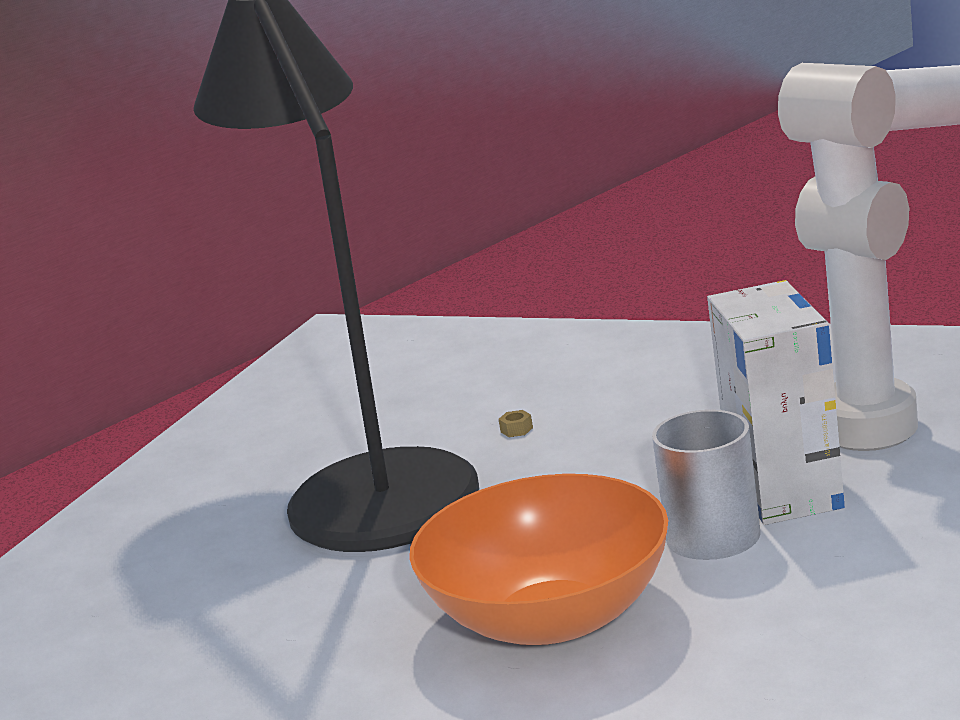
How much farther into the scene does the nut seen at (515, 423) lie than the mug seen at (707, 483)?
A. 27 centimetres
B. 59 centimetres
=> A. 27 centimetres
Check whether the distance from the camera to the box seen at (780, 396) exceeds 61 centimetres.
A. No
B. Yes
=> B. Yes
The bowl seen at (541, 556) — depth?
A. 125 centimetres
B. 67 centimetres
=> A. 125 centimetres
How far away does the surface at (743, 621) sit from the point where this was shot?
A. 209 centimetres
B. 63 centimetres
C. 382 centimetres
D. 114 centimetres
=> D. 114 centimetres
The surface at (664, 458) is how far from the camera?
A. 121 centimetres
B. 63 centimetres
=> A. 121 centimetres
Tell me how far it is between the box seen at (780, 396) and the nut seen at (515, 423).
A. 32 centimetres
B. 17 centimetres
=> A. 32 centimetres
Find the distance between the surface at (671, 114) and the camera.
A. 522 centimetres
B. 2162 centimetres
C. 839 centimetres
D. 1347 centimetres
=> A. 522 centimetres
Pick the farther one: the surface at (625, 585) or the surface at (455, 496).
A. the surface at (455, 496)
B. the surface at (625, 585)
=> A. the surface at (455, 496)
